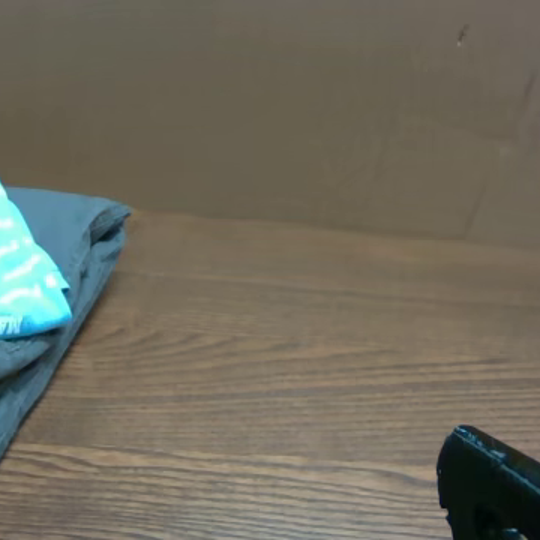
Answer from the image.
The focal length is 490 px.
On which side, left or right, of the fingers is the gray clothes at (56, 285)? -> left
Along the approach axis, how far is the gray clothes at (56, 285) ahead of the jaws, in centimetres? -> 20.2 centimetres
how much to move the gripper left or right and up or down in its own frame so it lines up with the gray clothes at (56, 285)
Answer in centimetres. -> left: 9.9 centimetres, down: 7.2 centimetres
